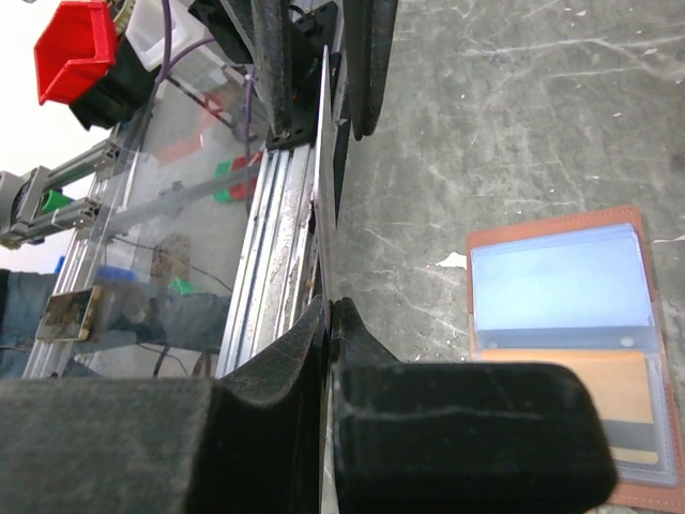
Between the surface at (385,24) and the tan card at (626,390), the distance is 22 cm.
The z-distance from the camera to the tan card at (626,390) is 22 cm.
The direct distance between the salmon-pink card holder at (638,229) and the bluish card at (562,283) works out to 5 cm.
